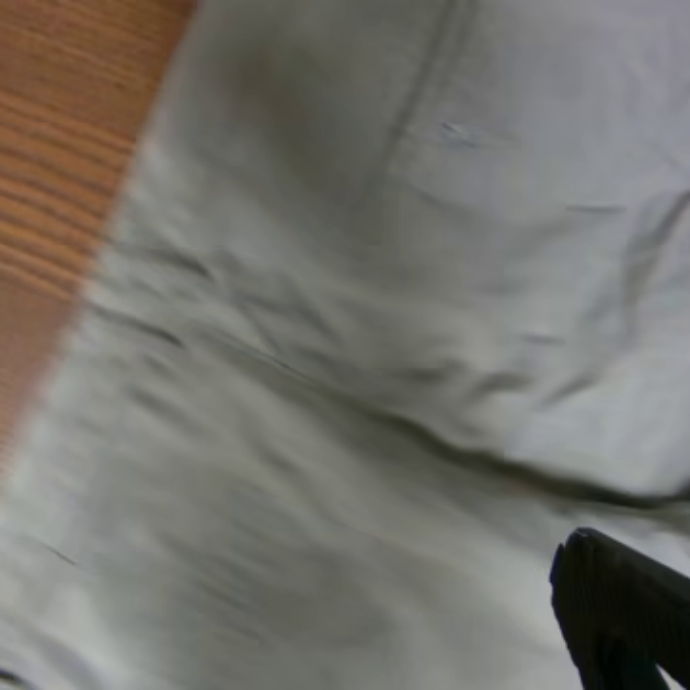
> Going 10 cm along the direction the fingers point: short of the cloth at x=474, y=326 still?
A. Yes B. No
A
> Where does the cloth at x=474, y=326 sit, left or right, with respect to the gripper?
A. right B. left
A
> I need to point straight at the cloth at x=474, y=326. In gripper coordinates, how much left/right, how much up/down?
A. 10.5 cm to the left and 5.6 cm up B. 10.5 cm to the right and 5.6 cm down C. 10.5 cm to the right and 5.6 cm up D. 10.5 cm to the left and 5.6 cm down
B
